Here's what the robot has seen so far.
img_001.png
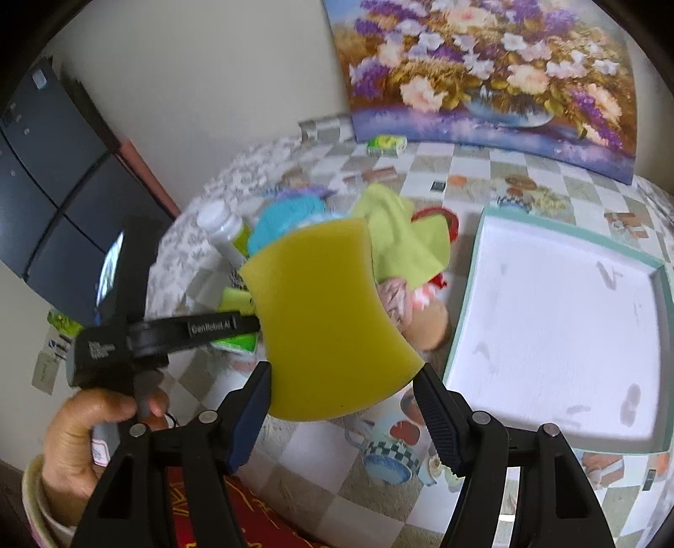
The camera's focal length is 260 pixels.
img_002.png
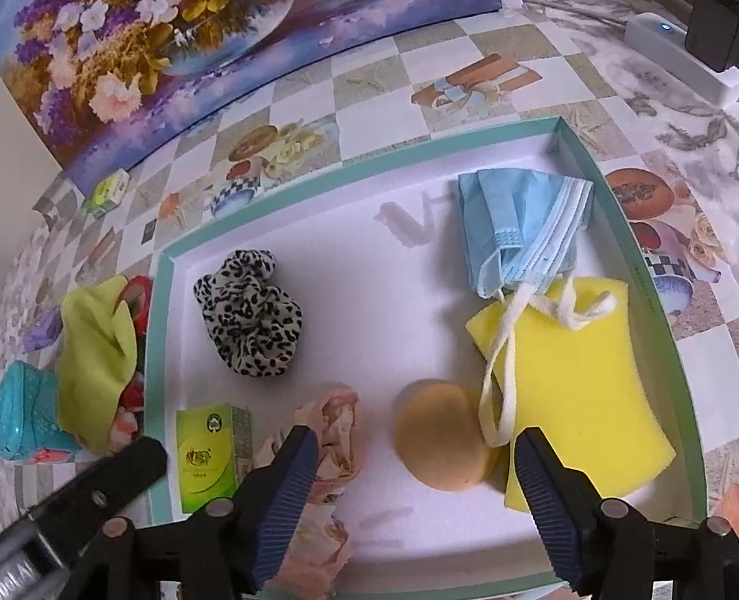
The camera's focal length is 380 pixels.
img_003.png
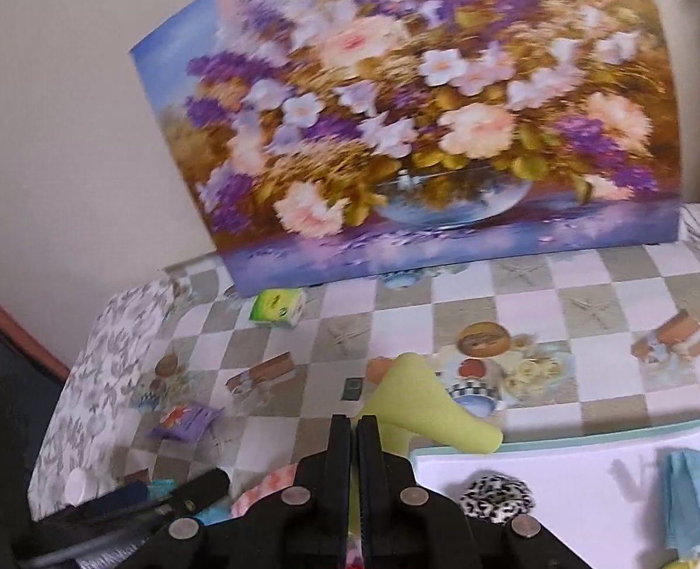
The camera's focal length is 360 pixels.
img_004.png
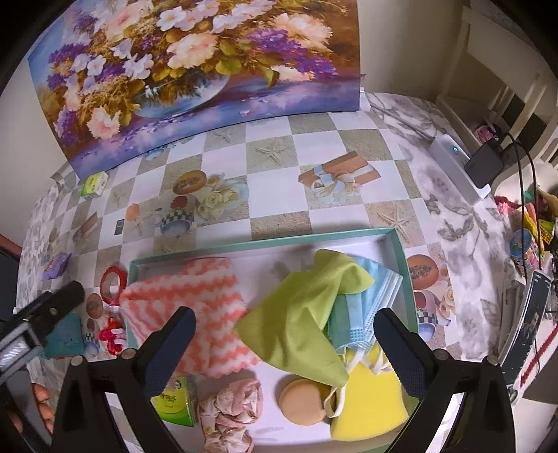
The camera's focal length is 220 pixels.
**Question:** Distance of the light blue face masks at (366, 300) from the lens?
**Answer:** around 167 millimetres

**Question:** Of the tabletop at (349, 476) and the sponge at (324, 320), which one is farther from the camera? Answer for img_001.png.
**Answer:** the tabletop

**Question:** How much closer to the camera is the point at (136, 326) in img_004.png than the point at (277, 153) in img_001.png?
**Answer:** 449 millimetres

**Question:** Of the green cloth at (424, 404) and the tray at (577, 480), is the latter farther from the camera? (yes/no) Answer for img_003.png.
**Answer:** yes

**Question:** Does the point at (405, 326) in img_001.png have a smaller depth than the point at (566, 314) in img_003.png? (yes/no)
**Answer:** yes

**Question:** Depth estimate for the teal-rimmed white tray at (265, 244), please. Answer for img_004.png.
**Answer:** around 204 millimetres

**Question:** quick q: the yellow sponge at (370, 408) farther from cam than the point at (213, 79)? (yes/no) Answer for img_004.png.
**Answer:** no

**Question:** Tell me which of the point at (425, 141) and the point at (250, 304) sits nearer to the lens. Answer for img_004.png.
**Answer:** the point at (250, 304)

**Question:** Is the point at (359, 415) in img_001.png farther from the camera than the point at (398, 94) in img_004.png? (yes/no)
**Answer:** no

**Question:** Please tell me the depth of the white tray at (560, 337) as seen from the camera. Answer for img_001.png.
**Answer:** around 185 millimetres

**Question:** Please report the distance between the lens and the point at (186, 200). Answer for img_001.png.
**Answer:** around 1274 millimetres

